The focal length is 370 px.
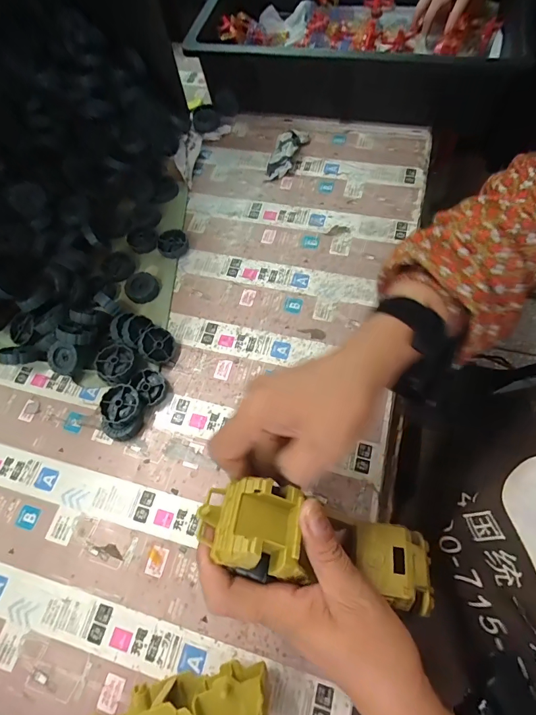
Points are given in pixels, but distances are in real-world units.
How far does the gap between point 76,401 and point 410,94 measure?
548mm

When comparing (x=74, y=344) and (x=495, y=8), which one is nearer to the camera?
(x=74, y=344)

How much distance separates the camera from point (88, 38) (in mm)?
471

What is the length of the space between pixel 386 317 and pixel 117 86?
0.468 meters

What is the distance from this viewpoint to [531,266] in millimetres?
279

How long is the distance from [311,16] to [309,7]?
0.50 inches

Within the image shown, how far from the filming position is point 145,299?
44.3 centimetres

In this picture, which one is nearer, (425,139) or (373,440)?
(373,440)

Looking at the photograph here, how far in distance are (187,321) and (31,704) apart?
360mm

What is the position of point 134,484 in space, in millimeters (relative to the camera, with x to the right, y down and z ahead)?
(-130, 123, 363)

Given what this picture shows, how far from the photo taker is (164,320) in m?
0.439

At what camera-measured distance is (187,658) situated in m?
0.302

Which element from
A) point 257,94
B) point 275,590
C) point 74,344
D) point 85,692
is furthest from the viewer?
point 257,94

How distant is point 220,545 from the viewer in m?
0.235

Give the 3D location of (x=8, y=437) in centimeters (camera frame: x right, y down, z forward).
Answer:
(-27.1, 8.4, 39.0)

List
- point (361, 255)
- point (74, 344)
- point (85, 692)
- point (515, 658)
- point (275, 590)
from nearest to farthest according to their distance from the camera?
point (275, 590) → point (515, 658) → point (85, 692) → point (74, 344) → point (361, 255)

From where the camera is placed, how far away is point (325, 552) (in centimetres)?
23.0

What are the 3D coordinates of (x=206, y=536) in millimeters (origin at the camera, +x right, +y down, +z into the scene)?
(-40, 117, 245)

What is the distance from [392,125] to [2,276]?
0.528m

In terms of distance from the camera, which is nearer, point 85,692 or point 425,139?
point 85,692

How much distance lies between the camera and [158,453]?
374 mm

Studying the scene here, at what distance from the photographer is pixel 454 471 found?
320 mm

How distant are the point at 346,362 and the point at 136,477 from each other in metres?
0.244
